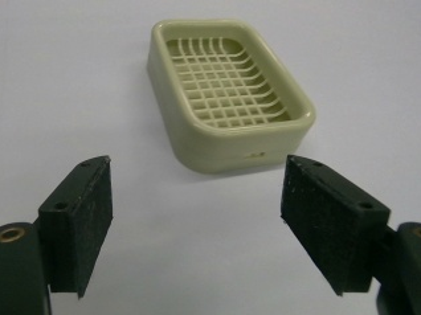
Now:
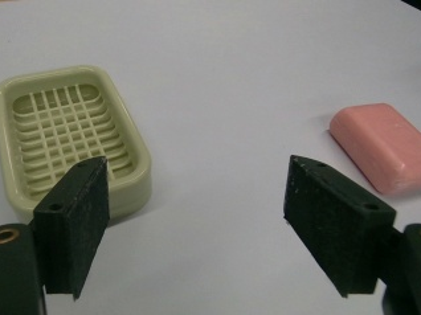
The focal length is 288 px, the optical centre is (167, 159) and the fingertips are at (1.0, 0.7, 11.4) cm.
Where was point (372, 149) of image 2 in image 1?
out of view
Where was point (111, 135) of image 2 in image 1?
[261, 87]
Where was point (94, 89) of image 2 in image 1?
[237, 44]
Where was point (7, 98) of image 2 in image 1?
[162, 38]
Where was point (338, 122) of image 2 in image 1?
out of view
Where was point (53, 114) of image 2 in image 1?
[201, 62]
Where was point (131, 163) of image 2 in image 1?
[287, 113]
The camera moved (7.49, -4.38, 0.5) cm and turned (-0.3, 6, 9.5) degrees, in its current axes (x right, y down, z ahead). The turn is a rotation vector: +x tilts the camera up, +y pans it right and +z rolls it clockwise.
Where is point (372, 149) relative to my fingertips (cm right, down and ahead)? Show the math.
Same point in image 1: out of view, so can't triangulate
Estimated depth ≈ 21.7 cm
Right of the camera ≈ 15.7 cm
Down from the camera ≈ -0.8 cm
Offset = (right, down, depth) - fingertips = (15.7, -0.8, 21.7) - (1.0, 0.7, 11.4) = (14.7, -1.5, 10.3) cm
Between the fingers? no
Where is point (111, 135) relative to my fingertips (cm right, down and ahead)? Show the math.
Same point in image 1: (261, 87)
Lens distortion: small
Without the rotation = (261, 87) rotated by (0.3, -6, -9.5) degrees = (216, 76)
Parallax in x = 216 - 111 = 105 px
Pixels from centre = 216 - 167 = 49 px
Depth = (focal length * move right - pixels from centre * move ahead) / parallax = (288 * 7.49 - 49 * 0.5) / 105 = (2157.12 - 24.5) / 105 = 2132.62 / 105 = 20.3 cm
Right of the camera = (x - centre x) * depth / focal length = (111 - 167) * 20.3 / 288 = -3.9 cm
Down from the camera = (y - centre y) * depth / focal length = (135 - 159) * 20.3 / 288 = -1.7 cm
Offset = (right, down, depth) - fingertips = (-3.9, -1.7, 20.3) - (1.0, 0.7, 11.4) = (-4.9, -2.4, 8.9) cm
Between the fingers? no
